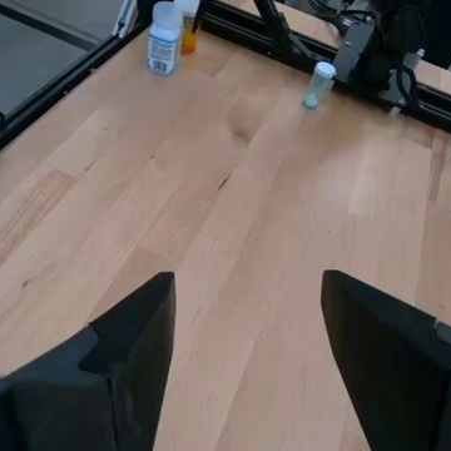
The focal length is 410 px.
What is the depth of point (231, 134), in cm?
52.7
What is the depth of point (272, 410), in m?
0.335
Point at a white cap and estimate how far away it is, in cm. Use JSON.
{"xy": [325, 69], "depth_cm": 55.0}
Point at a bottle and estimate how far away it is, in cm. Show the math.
Pixel: (165, 25)
Edge pixels: (149, 37), (179, 39)
Apparent span = √((179 - 149)² + (39 - 37)²) = 30 px
True span ≈ 4.0 cm
Distance from the camera = focal length · true span / apparent span = 410 · 4.0 / 30 = 54.7 cm
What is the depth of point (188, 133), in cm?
51.4
